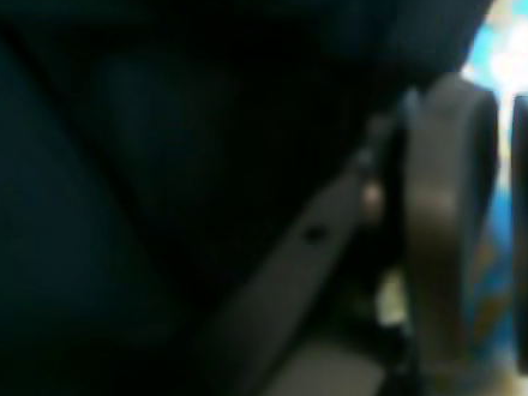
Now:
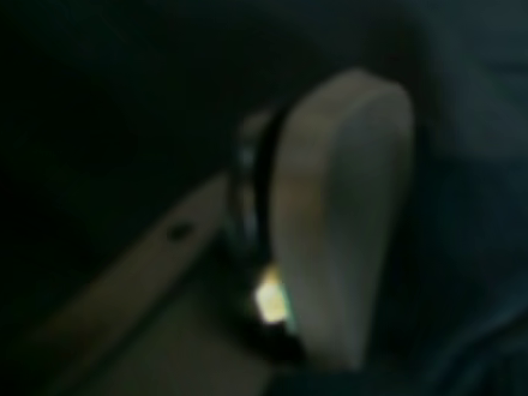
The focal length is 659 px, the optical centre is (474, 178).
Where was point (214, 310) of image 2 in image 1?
on the gripper
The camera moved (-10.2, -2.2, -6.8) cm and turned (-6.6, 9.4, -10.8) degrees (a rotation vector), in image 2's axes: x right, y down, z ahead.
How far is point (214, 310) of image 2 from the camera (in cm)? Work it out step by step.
Same point in image 1: it moves with the camera, so can't triangulate
Depth: about 8.3 cm
